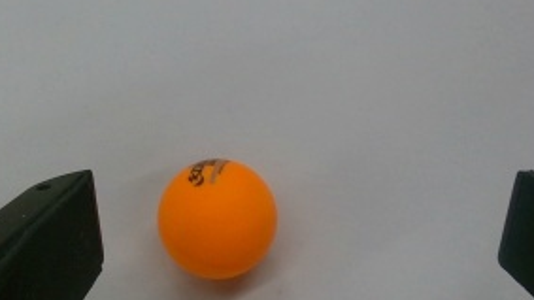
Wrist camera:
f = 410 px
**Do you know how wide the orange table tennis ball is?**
approx. 37 millimetres

